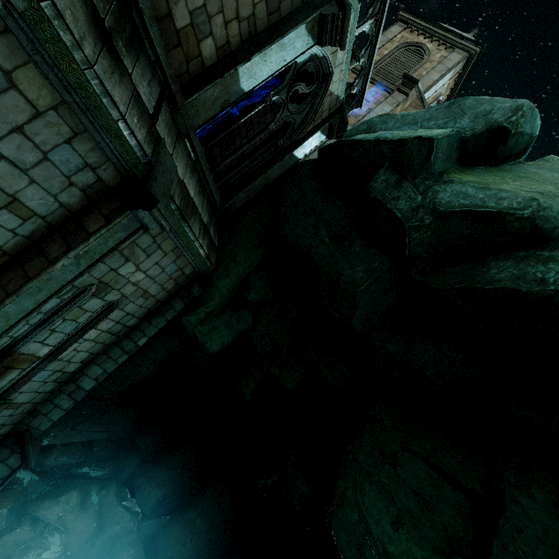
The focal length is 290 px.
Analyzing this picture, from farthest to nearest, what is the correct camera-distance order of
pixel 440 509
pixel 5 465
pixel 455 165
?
pixel 5 465 > pixel 440 509 > pixel 455 165

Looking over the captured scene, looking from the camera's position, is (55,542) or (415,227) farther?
(55,542)

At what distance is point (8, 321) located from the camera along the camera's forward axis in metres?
4.27

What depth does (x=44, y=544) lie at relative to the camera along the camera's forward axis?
477 inches

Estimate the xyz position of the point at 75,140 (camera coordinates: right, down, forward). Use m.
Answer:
(-2.68, -1.82, 3.83)

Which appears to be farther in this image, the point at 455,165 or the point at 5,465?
the point at 5,465

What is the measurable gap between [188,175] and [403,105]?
45.9 ft

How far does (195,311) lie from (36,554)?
43.4 feet

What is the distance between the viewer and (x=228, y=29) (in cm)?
537

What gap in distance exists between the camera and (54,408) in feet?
24.0

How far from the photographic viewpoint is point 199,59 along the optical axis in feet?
17.5

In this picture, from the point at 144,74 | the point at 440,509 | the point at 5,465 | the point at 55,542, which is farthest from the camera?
the point at 55,542

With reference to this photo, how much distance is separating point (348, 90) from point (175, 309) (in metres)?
8.66

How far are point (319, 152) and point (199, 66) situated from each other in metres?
3.65

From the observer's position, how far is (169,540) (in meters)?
13.7

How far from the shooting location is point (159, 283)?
7373 mm

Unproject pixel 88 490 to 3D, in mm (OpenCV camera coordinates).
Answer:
(-8710, 9615, 13242)

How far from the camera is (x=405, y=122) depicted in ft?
22.9

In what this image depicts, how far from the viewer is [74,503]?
12.5m

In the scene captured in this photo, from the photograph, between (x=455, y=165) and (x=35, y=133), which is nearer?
(x=35, y=133)

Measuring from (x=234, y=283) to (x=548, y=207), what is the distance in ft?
22.3

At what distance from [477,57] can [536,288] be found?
65.2 feet

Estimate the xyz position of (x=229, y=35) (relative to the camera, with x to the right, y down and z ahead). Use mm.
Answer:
(-942, -4535, 5445)
